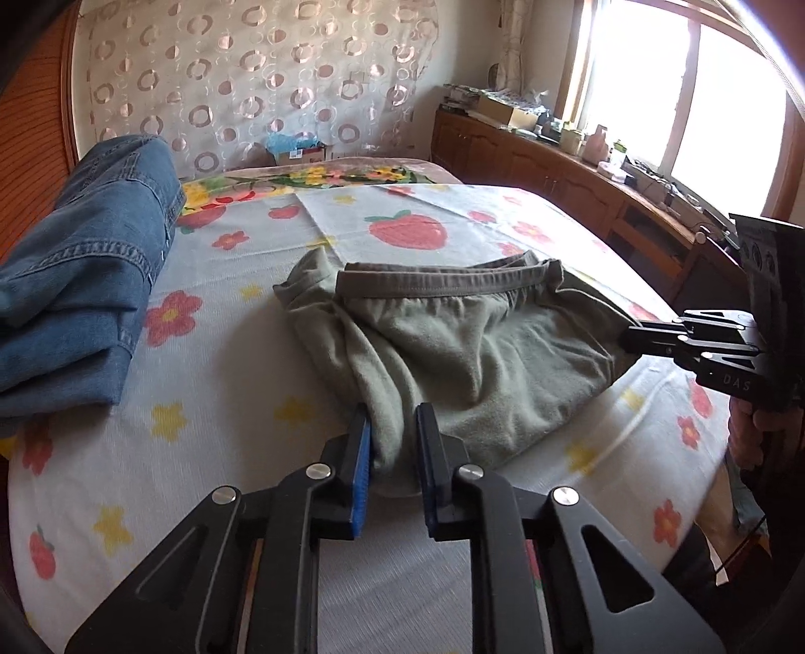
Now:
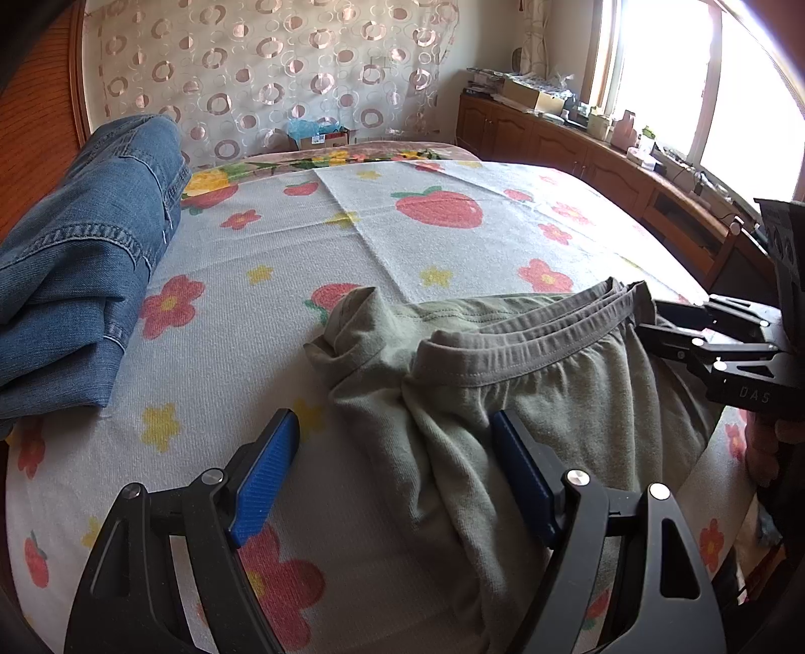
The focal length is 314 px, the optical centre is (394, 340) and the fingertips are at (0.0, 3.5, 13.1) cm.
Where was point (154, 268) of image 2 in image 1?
[154, 283]
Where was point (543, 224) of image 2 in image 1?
[502, 243]
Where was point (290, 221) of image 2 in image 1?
[275, 243]
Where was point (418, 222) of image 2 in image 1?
[389, 245]
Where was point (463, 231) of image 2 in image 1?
[428, 252]
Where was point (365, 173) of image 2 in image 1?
[341, 198]
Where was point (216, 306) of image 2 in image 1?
[213, 318]
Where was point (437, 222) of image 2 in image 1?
[406, 244]
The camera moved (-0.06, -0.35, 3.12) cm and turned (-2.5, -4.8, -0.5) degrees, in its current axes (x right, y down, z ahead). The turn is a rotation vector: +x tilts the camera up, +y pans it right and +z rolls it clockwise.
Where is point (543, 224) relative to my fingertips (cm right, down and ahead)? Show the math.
Same point in image 1: (502, 243)
Lens distortion: too large to triangulate
Depth ≈ 24.6 cm
Right of the camera ≈ 13.4 cm
Down from the camera ≈ -10.5 cm
From the fingertips = (right, down, depth) − fingertips = (13.4, -10.5, 24.6) − (0.0, 3.5, 13.1) = (13.4, -14.0, 11.5) cm
Between the fingers? no
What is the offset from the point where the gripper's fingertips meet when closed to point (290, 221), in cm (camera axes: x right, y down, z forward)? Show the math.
Same point in image 1: (275, 243)
Lens distortion: too large to triangulate
Depth ≈ 22.1 cm
Right of the camera ≈ -8.1 cm
Down from the camera ≈ -9.2 cm
From the fingertips = (right, down, depth) − fingertips = (-8.1, -9.2, 22.1) − (0.0, 3.5, 13.1) = (-8.1, -12.7, 9.0) cm
Between the fingers? no
